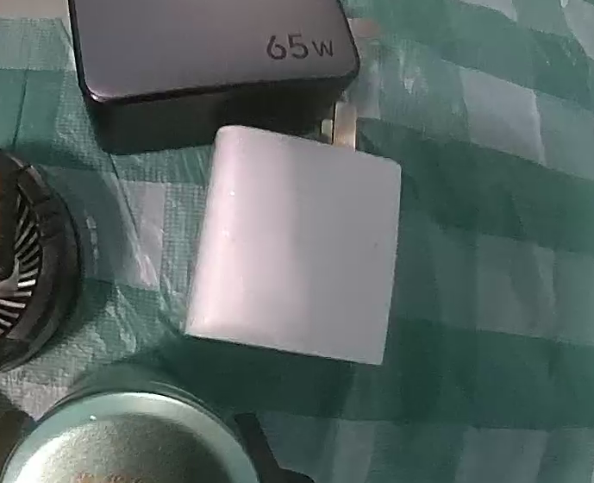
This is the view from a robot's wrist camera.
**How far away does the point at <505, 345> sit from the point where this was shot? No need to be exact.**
I'd say 16 cm.

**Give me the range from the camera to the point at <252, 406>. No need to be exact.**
I'd say 14 cm.

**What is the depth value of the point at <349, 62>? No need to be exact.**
Around 12 cm.

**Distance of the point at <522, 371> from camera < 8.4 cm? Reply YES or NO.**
NO

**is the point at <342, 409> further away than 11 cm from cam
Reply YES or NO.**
YES

